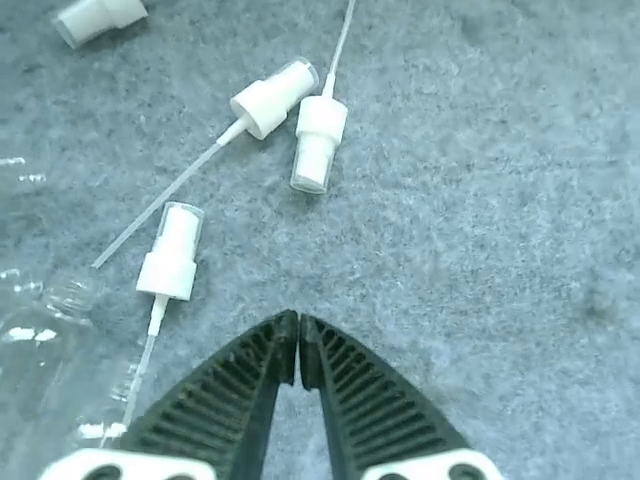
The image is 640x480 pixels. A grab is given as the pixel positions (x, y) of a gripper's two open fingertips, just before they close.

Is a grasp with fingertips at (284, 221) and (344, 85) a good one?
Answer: Yes

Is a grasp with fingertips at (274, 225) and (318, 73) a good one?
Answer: No

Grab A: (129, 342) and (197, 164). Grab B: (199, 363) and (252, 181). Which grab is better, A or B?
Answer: A

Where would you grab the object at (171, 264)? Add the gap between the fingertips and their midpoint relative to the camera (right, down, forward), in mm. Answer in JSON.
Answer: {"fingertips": [[132, 244], [226, 261]], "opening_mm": 43, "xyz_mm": [-69, 6, 206]}

